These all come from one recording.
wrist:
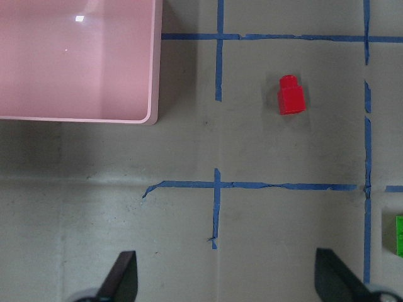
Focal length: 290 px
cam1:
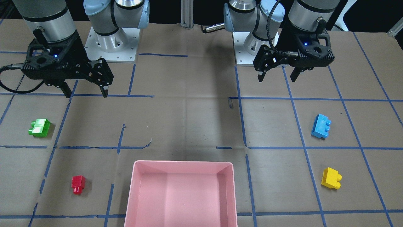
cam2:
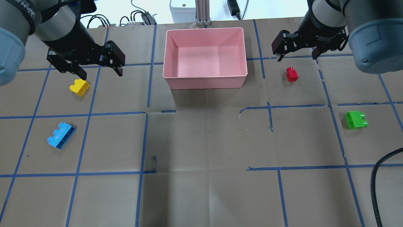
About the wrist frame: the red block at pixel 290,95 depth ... 17 inches.
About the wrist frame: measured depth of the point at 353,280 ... 4 inches.
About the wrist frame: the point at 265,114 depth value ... 18 inches.
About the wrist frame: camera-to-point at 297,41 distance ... 18 inches.
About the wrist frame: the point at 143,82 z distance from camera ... 18 inches.
